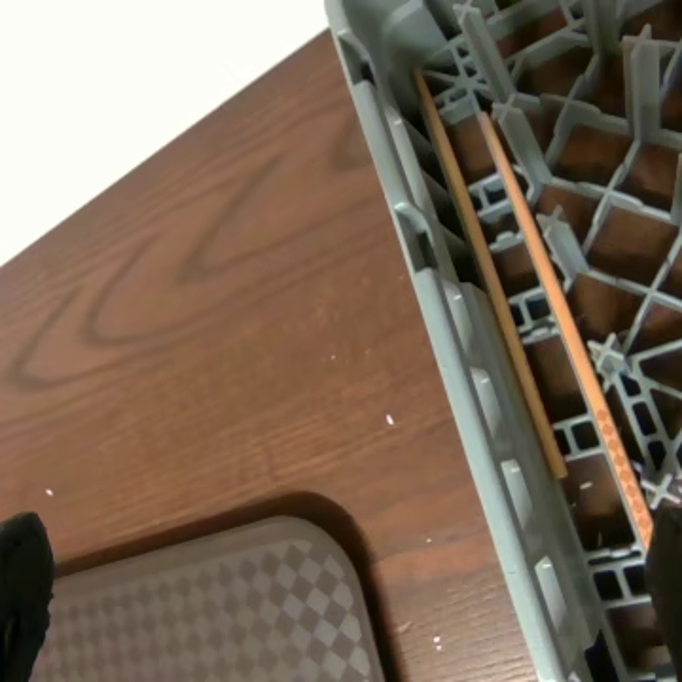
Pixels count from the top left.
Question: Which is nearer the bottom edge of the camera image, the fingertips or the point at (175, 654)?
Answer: the point at (175, 654)

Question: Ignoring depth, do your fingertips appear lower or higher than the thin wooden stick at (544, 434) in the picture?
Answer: lower

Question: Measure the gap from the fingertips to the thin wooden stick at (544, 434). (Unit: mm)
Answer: approx. 225mm

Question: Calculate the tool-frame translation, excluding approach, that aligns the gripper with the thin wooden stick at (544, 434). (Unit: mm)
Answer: right 99mm, down 94mm

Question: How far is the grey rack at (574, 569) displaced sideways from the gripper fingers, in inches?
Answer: right 4.1in

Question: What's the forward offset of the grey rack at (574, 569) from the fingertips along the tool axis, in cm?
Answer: approx. 13.0cm

